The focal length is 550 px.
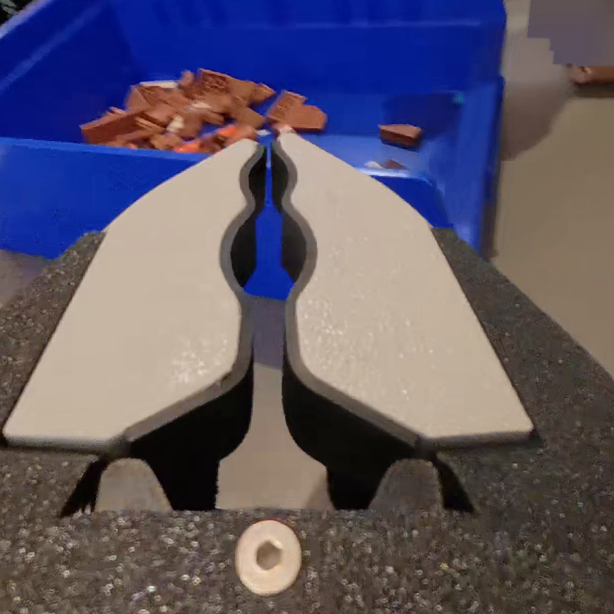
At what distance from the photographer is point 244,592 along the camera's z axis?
5.4 centimetres

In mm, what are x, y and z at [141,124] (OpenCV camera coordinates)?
(-122, -135, 376)

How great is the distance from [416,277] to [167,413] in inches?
1.66

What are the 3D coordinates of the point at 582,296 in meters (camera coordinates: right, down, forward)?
(0.120, -0.008, 0.254)

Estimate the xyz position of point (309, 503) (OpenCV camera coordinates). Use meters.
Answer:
(-0.001, 0.068, 0.224)

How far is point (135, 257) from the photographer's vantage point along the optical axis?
3.50 inches

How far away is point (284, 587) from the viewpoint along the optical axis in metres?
0.056

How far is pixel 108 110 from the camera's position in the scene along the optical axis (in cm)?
39.2

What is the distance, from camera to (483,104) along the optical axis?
0.867 feet

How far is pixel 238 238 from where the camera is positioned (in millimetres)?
95

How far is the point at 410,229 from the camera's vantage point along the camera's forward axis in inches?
3.78

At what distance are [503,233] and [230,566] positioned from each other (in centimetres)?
25.6

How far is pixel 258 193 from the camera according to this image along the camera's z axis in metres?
0.117

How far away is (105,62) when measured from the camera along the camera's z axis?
15.04 inches
